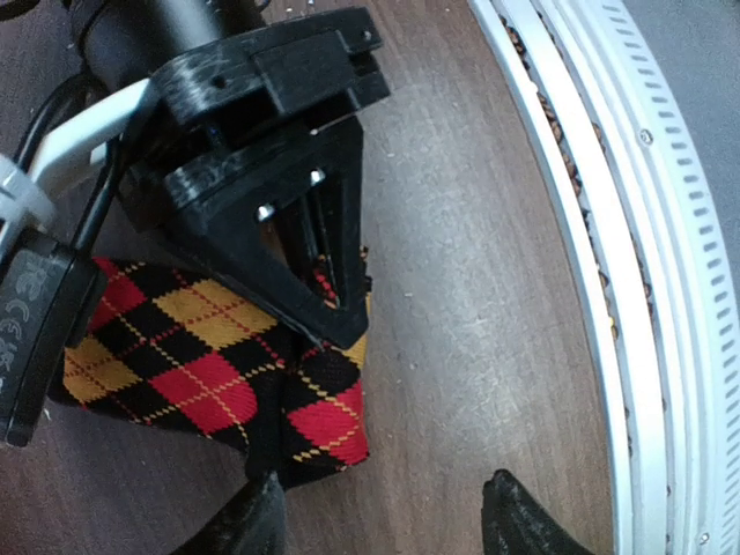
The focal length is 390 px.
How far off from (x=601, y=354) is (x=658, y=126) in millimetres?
149

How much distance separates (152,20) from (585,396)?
0.23 meters

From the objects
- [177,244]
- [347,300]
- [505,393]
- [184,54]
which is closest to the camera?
[184,54]

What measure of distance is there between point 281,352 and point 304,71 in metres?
0.11

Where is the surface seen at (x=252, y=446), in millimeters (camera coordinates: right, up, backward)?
(-54, -66, -149)

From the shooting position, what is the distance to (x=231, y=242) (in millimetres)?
94

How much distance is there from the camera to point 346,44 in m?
0.09

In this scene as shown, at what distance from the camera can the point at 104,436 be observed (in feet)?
0.50

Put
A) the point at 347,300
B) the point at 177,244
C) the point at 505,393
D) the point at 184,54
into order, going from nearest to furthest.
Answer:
the point at 184,54 < the point at 177,244 < the point at 347,300 < the point at 505,393

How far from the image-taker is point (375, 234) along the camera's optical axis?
6.71 inches

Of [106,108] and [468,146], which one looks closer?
[106,108]

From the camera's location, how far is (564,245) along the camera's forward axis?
0.588 feet

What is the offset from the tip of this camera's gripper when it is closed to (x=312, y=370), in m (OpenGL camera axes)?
(-0.027, 0.022, -0.052)

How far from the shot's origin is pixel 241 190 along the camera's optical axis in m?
0.09

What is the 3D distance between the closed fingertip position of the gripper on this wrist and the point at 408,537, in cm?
9.6

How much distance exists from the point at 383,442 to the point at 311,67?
147 mm

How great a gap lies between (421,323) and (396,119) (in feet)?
0.32

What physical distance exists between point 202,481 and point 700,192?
1.075 feet

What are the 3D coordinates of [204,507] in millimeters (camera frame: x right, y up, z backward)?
(-84, -104, -154)

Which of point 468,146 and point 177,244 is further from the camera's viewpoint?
point 468,146

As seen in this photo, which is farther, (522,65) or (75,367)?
(522,65)

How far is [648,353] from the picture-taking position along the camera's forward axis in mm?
178

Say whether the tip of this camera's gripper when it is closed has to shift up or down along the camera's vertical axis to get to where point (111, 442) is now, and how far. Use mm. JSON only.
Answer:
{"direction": "down", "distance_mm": 23}

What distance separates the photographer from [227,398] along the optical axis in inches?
5.94

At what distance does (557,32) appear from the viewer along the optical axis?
0.19m

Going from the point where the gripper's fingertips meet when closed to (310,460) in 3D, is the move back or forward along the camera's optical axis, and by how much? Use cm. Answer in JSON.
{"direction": "forward", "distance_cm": 4.7}

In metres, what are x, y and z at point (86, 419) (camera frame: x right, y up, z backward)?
(-0.148, -0.066, -0.151)
